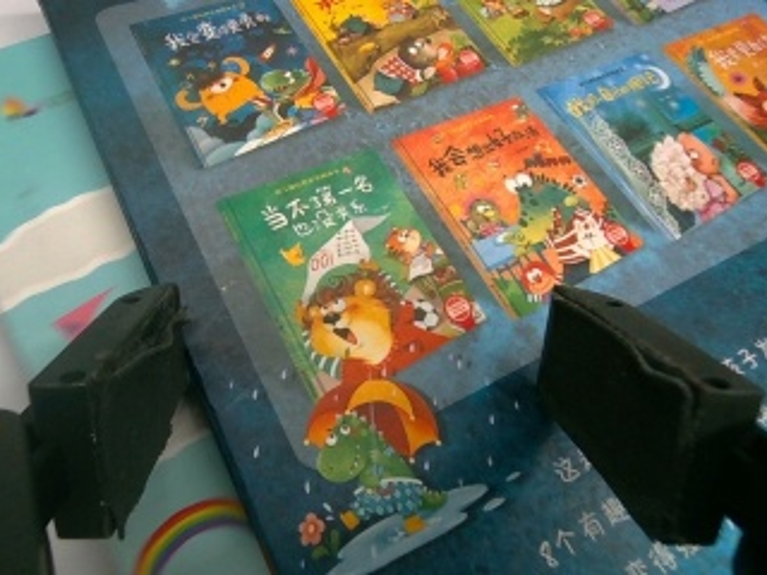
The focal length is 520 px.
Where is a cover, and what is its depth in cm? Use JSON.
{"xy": [684, 168], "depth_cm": 12.5}
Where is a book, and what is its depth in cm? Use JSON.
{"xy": [538, 228], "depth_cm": 10.9}
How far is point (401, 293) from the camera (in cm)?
9.9
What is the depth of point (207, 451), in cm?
10.0
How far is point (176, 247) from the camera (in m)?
0.100
